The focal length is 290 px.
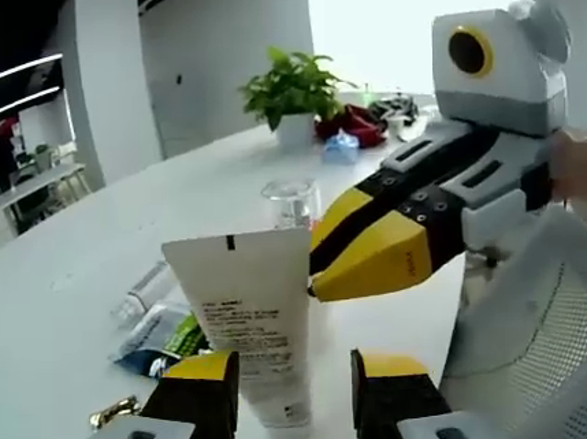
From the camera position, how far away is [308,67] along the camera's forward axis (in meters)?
0.89

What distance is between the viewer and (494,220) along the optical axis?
9.7cm

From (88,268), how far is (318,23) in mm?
2423

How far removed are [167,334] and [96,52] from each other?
9.080ft

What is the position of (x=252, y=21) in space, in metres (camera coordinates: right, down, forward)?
(-0.363, -1.823, 2.189)

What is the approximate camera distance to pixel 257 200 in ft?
2.06

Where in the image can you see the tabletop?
[23, 343]

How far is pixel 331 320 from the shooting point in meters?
0.30

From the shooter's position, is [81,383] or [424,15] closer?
[81,383]

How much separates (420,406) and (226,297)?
3.12 inches

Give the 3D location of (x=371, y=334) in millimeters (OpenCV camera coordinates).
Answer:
(82, 119, 278)

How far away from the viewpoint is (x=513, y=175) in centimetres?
9.6

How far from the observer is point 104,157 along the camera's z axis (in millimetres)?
2227

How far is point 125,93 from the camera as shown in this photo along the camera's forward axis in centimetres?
221.9

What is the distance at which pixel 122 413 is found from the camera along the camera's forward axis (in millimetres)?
199

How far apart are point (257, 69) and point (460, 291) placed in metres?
2.60

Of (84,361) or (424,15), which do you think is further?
(424,15)

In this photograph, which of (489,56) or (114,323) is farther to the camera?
(114,323)

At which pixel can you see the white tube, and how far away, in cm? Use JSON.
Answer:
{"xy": [245, 317], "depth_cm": 11.2}
